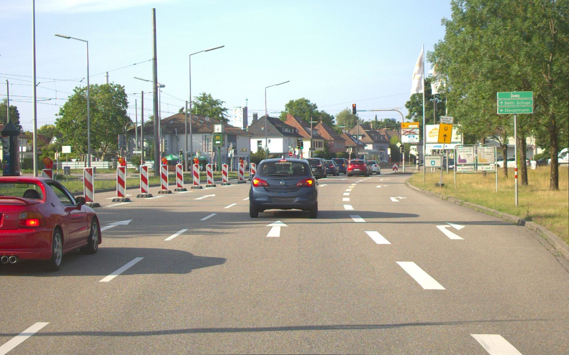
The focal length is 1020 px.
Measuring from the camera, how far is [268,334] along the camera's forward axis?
8.71 meters

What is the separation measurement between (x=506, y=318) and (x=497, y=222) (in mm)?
14095

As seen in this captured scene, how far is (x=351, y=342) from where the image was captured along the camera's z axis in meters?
8.38

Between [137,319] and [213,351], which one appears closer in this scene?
[213,351]

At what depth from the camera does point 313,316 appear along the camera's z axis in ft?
31.9

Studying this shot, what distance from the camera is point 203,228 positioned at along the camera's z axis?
2080 cm

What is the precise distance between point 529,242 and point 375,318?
9.13 metres

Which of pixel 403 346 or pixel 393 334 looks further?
pixel 393 334

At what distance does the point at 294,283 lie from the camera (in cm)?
1211

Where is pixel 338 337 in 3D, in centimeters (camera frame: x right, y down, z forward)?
(47, 137, 858)

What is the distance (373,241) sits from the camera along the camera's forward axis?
714 inches

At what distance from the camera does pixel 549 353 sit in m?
8.06

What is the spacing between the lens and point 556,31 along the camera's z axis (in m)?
46.4

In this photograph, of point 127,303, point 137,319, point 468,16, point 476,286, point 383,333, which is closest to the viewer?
point 383,333

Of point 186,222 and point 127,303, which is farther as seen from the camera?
point 186,222

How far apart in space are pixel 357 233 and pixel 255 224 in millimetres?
3270

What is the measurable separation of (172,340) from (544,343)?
3.11 meters

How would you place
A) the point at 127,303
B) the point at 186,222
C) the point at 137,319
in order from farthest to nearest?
1. the point at 186,222
2. the point at 127,303
3. the point at 137,319

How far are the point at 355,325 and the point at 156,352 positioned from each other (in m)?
2.12

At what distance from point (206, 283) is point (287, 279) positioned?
40.9 inches

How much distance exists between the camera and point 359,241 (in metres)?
18.2

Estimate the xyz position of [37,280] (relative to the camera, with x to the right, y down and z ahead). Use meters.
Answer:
(-2.95, 1.27, 12.20)

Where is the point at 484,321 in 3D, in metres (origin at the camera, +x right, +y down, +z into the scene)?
(1.89, 1.38, 9.54)
